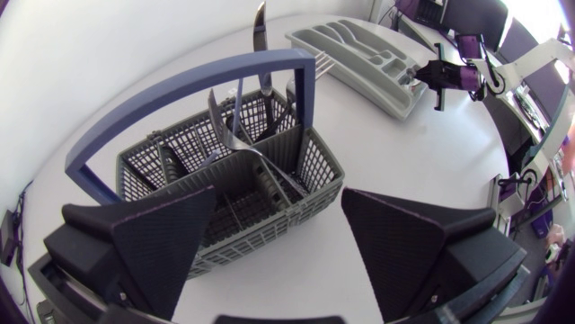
1. How far apart, point to point, are the point at x=272, y=308 and the point at x=432, y=72 (millimetres)? Return JSON.
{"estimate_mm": 534}
2. The point at x=375, y=127 is how far from the point at x=137, y=102 (millimetres)? Return JSON.
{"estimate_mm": 391}
3. What's the camera depth reading for the point at x=228, y=87 (millimetres)? Return JSON.
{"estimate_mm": 431}
4. Would you say the point at x=333, y=195 is behind the point at x=375, y=127, depth-wise, from the camera's view? Return JSON.
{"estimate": false}
5. Need depth of the point at x=432, y=72 from the camera. (Unit: millimetres) Return JSON.
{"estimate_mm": 341}
6. In the actual world, the point at x=333, y=195 is how far from the point at x=283, y=285 (millimetres)? Return JSON.
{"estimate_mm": 139}
7. Compare the depth of the point at x=137, y=102 and the point at x=272, y=308. Which is farther? Return JSON.
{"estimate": "point at x=272, y=308"}
